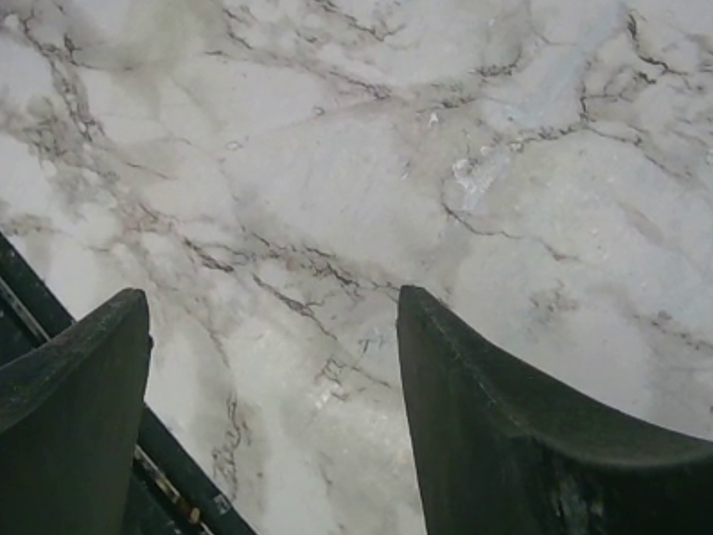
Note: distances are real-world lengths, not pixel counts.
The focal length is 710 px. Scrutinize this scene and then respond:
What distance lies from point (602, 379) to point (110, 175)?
24.1 cm

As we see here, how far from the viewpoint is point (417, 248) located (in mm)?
280

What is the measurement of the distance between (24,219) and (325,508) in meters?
0.216

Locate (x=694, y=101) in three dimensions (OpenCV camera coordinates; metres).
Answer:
(0.119, -0.059, 0.253)

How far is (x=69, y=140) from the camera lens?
0.356 meters

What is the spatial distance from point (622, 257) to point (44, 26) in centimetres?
32.5

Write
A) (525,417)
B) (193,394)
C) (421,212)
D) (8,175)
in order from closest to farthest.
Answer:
1. (525,417)
2. (421,212)
3. (193,394)
4. (8,175)

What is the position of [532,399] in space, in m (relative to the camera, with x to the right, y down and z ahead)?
(0.021, 0.016, 0.090)

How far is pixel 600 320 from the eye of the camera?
253mm

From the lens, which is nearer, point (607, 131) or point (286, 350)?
point (607, 131)

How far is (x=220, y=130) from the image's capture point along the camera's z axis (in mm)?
323

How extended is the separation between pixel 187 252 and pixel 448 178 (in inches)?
4.82

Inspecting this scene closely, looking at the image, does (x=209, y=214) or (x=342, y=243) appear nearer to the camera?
(x=342, y=243)

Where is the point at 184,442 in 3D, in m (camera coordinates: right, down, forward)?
(-0.074, 0.075, 0.302)

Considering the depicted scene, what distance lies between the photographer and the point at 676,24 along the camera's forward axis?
259 millimetres

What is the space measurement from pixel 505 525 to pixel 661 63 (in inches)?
9.04

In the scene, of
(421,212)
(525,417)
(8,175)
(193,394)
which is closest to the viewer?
(525,417)

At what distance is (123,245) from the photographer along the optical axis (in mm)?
332

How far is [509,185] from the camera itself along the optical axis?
0.271m

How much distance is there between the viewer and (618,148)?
260mm

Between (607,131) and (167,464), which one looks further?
(167,464)

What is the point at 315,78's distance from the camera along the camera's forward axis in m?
0.309
